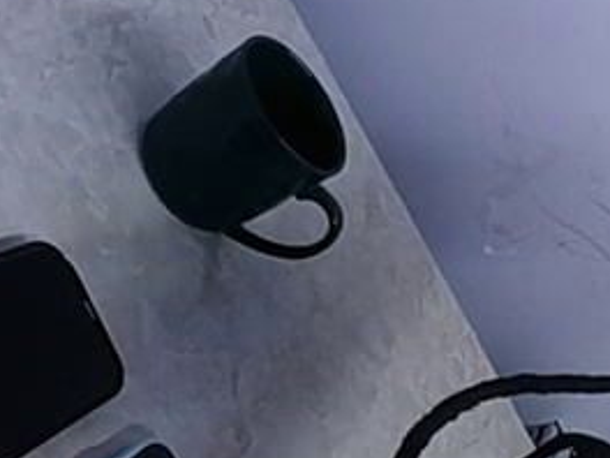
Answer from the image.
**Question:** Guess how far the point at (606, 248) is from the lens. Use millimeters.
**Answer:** About 757 millimeters.

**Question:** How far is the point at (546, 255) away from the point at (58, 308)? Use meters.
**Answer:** About 0.561 meters.

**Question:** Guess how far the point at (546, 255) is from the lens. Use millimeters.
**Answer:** About 783 millimeters.

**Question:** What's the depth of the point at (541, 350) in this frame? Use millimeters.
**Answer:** About 807 millimeters.

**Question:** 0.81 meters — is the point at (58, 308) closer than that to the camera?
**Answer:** Yes.

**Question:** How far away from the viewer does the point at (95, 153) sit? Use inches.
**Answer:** About 16.7 inches.

